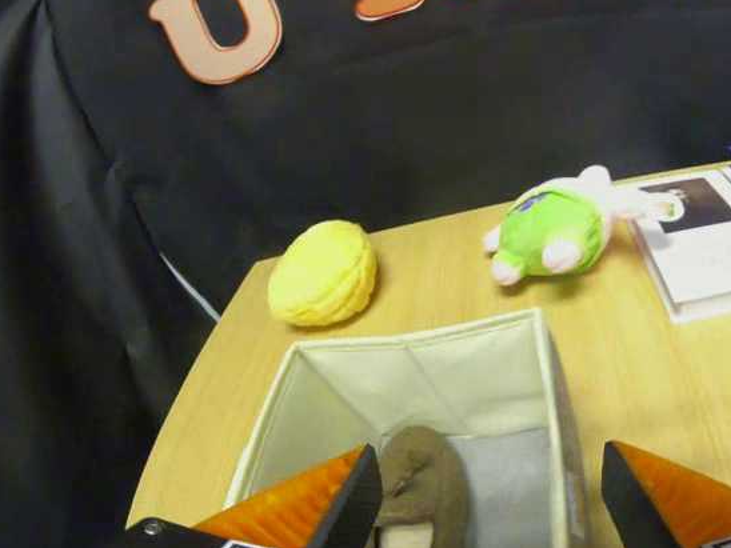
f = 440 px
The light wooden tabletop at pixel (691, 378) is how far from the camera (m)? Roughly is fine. I'd say 0.30 m.
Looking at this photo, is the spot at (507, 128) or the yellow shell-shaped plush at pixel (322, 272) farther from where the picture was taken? It would be the spot at (507, 128).
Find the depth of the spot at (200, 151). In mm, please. The camera is 854 mm from the spot at (200, 151).
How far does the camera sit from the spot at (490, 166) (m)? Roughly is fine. Roughly 0.72 m from the viewpoint.
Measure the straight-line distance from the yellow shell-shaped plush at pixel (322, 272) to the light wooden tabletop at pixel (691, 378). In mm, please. 441 mm
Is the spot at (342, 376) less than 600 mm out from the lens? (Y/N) Y
